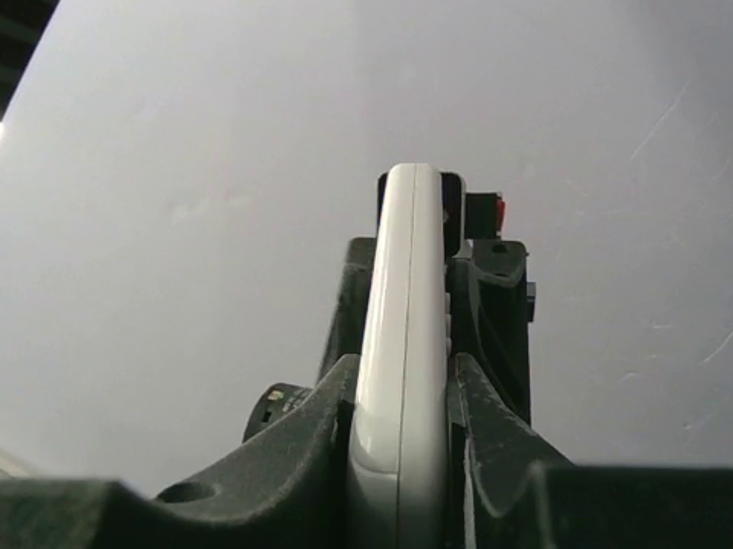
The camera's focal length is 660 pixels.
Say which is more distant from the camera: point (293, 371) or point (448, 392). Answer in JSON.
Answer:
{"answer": "point (293, 371)"}
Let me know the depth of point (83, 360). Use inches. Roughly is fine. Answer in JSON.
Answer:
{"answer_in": 31}
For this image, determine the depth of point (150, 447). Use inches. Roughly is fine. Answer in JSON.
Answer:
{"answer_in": 31}
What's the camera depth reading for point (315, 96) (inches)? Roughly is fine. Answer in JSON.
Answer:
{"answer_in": 28}
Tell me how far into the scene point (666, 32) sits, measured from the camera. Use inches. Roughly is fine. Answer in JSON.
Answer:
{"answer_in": 25}
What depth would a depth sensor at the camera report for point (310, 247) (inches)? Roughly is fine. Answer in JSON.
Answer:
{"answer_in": 29}
